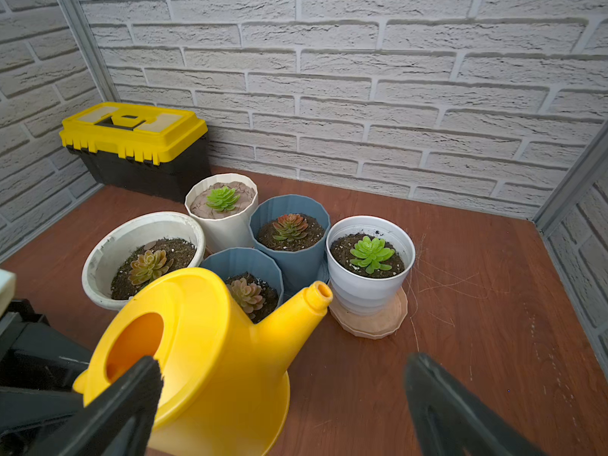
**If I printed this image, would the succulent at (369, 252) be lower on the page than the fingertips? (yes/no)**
No.

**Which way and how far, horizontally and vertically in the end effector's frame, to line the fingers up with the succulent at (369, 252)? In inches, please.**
Right: 5.1in, down: 5.0in.

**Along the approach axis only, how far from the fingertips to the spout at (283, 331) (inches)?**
2.6in.

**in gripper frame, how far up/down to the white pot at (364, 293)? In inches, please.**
Down: 6.4in.

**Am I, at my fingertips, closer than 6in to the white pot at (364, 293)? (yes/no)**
No.

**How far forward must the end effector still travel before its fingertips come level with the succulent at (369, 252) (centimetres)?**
27.7cm.

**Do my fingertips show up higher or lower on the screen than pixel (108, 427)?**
Higher.

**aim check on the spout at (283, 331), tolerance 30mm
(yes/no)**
No.

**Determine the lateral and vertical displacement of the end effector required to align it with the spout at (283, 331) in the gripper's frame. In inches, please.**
Left: 0.1in, down: 2.1in.

